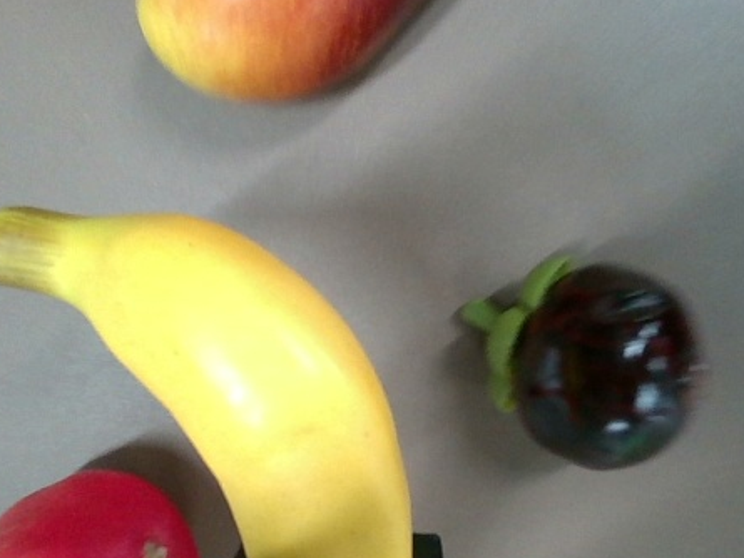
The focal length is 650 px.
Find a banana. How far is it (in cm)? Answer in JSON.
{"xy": [251, 361], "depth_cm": 11.8}
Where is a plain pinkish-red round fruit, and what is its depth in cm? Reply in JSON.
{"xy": [96, 548], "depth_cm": 19.9}
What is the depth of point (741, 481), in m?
0.234
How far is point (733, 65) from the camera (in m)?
0.207
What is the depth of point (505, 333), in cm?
20.1
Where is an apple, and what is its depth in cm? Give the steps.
Pixel: (251, 19)
Edge pixels: (139, 20), (405, 20)
Apparent span = 405 - 139 = 266 px
Actual span ≈ 7.7 cm
Distance from the camera = focal length × actual span / apparent span = 650 × 7.7 / 266 = 18.8 cm
